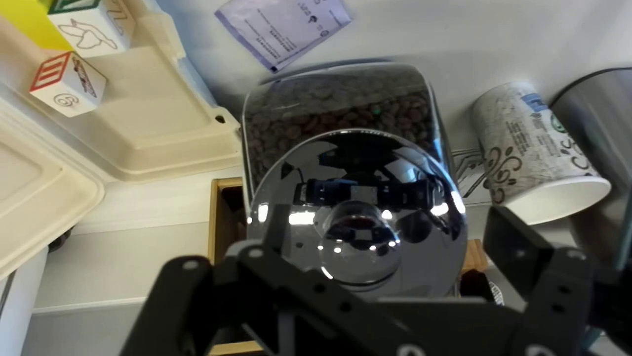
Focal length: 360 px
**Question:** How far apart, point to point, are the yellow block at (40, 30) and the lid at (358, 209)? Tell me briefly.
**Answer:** Just about 227 millimetres.

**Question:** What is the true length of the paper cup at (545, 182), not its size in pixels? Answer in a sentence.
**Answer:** That's around 131 millimetres.

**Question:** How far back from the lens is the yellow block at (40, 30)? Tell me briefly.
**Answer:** Close to 227 millimetres.

